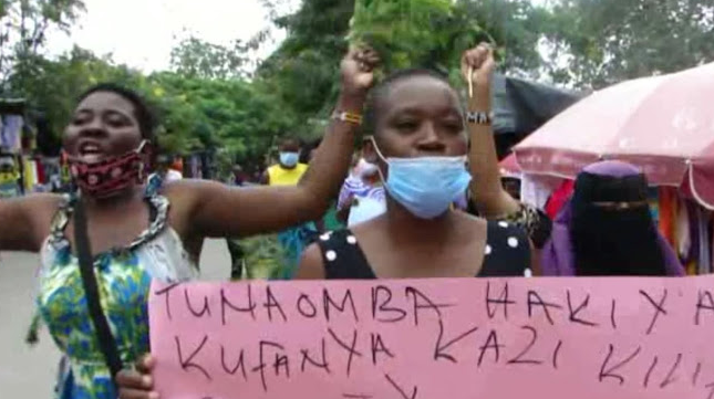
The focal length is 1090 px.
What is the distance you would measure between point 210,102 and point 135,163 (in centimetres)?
4104

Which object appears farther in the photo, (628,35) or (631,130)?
(628,35)

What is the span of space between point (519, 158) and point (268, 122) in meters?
31.5

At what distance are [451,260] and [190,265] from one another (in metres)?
0.60

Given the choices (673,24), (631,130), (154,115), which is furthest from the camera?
(673,24)

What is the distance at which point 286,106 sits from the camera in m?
15.2

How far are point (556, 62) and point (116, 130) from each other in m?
26.4

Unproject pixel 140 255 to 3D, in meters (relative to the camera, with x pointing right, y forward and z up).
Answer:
(-0.47, 2.35, -0.12)

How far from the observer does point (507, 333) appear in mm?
2175

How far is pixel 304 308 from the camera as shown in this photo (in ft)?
7.16

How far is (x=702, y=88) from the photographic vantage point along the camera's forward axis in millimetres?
6614

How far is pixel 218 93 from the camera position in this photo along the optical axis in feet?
149

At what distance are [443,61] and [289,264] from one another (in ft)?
3.99

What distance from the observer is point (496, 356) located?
85.2 inches

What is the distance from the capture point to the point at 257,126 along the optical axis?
44.7m

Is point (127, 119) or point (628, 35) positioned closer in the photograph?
point (127, 119)

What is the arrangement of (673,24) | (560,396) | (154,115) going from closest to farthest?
(560,396), (154,115), (673,24)

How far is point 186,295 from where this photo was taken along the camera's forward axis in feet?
7.12

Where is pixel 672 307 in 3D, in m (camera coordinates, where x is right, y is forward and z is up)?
(0.64, 2.18, -0.22)

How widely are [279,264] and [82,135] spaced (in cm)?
155

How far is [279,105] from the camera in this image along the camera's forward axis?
16593 millimetres

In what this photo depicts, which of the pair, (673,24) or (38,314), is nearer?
(38,314)

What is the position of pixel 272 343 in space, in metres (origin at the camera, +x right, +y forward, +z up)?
(-0.17, 2.17, -0.29)
